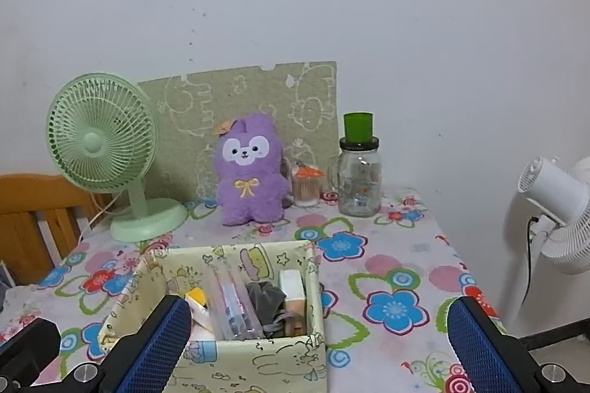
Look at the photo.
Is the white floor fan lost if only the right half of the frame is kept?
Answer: no
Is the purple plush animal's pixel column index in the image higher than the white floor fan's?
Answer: no
